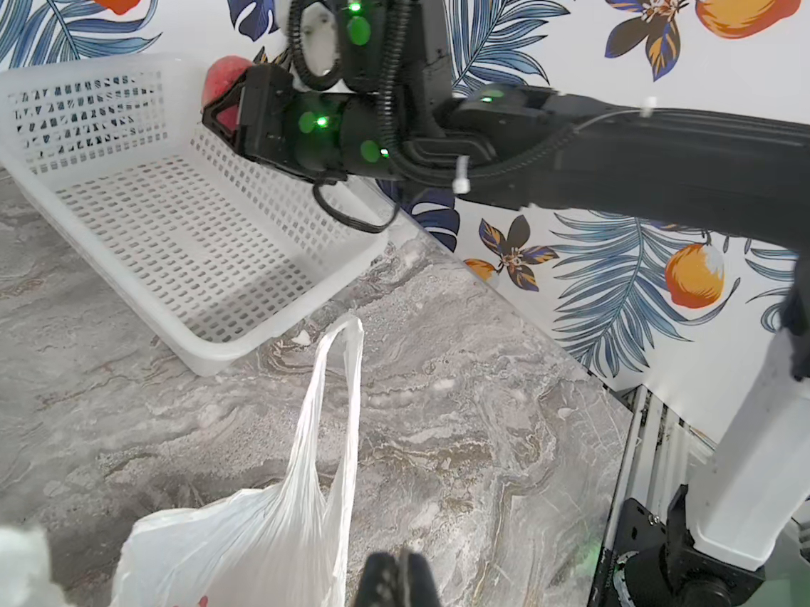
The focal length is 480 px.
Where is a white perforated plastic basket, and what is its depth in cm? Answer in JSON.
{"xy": [209, 238], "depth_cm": 56.0}
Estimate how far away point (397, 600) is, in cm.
7.9
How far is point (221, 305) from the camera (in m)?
0.514
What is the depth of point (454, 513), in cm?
49.2
